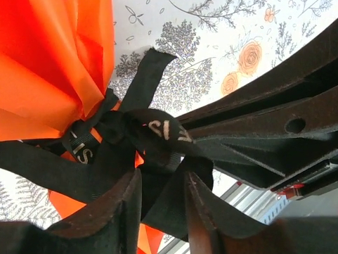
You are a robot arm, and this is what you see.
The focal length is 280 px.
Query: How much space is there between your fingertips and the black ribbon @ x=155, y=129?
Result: 2.5 centimeters
